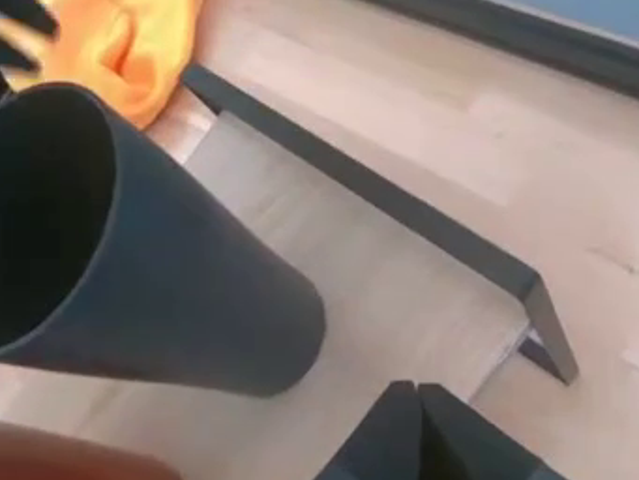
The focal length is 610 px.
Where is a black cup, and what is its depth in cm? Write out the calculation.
Location: (74, 197)
Opposite edges: (107, 375), (141, 134)
Size in the image = √((141 - 107)² + (375 - 134)²) = 243 px
Physical size ≈ 7.0 cm
Depth = focal length · physical size / size in the image = 610 · 7.0 / 243 = 17.6 cm
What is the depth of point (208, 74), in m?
0.289
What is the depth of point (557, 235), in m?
0.364
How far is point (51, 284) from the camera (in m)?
0.198
